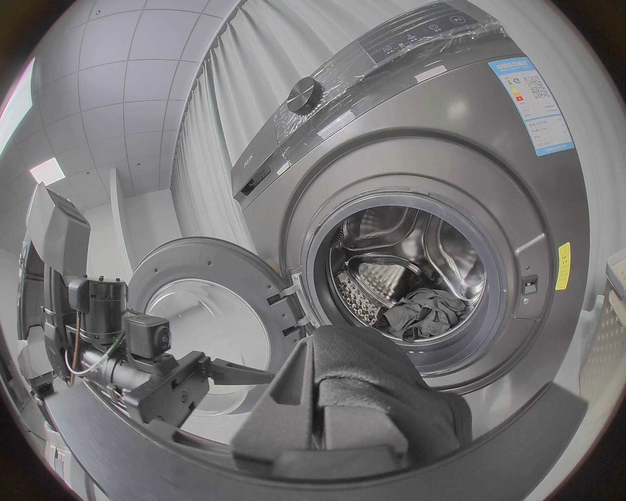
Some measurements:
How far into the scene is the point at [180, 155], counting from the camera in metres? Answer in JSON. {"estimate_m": 2.203}
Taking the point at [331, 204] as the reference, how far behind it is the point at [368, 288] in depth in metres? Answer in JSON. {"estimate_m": 0.355}
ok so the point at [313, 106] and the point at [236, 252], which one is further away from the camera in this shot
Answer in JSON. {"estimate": "point at [236, 252]"}
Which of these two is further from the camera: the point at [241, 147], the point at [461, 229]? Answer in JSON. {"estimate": "point at [241, 147]"}
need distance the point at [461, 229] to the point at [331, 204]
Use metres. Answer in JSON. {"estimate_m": 0.181}
